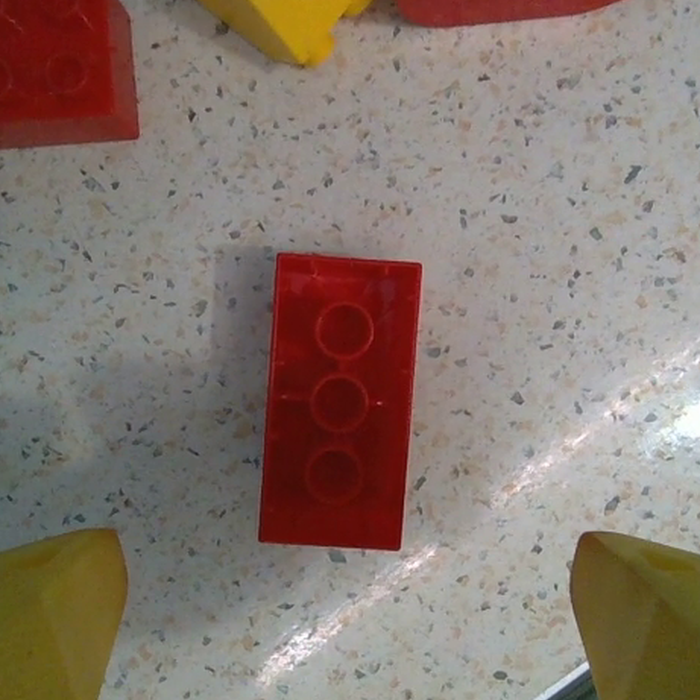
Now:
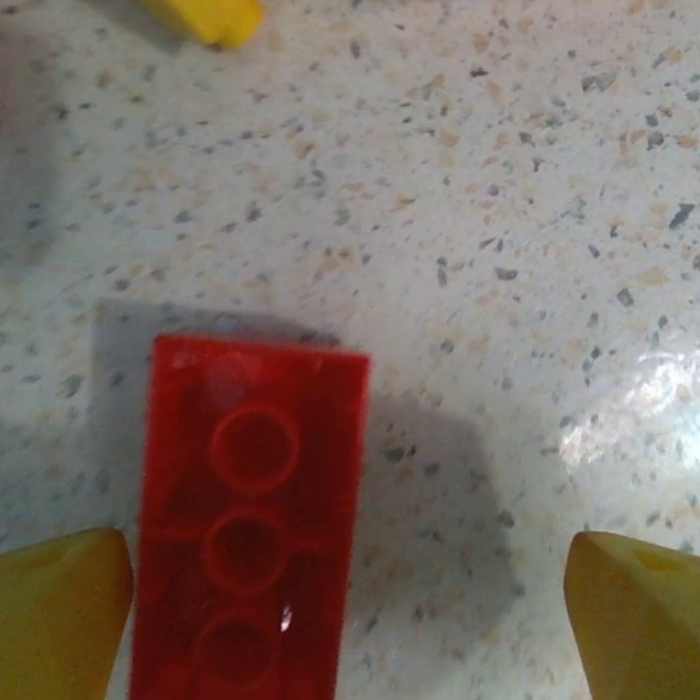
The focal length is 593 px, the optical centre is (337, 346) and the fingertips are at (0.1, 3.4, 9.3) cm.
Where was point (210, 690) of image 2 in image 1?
[315, 505]
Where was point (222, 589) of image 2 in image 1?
[324, 430]
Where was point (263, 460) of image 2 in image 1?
[350, 340]
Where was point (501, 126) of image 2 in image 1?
[501, 115]
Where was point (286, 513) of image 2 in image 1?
[366, 377]
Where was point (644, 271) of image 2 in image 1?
[608, 214]
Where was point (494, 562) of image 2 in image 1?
[509, 431]
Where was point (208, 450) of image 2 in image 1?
[314, 330]
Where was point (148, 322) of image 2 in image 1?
[254, 261]
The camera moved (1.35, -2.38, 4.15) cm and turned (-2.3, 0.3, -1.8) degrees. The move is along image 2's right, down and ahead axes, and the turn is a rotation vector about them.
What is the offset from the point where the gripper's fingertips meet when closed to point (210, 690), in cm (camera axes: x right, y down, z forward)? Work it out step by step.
In image 1: (315, 505)
Lens distortion: small
Without the rotation = (315, 505) rotated by (2.3, -0.3, 1.8) degrees = (308, 479)
Shift in y = 479 − 690 = -211 px
Pixels from centre = 479 − 346 = 133 px
Depth = (focal length × move down − pixels from centre × move ahead) / shift = (593 × (-2.38) − 133 × 4.15) / (-211) = (-1411.34 − 551.95) / (-211) = -1963.29 / (-211) = 9.3 cm
Right of the camera = (x − centre x) × depth / focal length = (210 − 337) × 9.3 / 593 = -2.0 cm
Down from the camera = (y − centre y) × depth / focal length = (690 − 346) × 9.3 / 593 = 5.4 cm
Offset = (right, down, depth) − fingertips = (-2.0, 5.4, 9.3) − (0.1, 3.4, 9.3) = (-2.1, 2.0, 0.0) cm
Between the fingers? maybe
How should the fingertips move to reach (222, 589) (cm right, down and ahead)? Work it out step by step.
In image 1: (324, 430)
Lens distortion: small
Without the rotation = (324, 430) rotated by (2.3, -0.3, 1.8) degrees = (319, 405)
Shift in y = 405 − 589 = -184 px
Pixels from centre = 405 − 346 = 59 px
Depth = (focal length × move down − pixels from centre × move ahead) / shift = (593 × (-2.38) − 59 × 4.15) / (-184) = (-1411.34 − 244.85) / (-184) = -1656.19 / (-184) = 9.0 cm
Right of the camera = (x − centre x) × depth / focal length = (222 − 337) × 9.0 / 593 = -1.7 cm
Down from the camera = (y − centre y) × depth / focal length = (589 − 346) × 9.0 / 593 = 3.7 cm
Offset = (right, down, depth) − fingertips = (-1.7, 3.7, 9.0) − (0.1, 3.4, 9.3) = (-1.8, 0.3, -0.3) cm
Between the fingers? yes
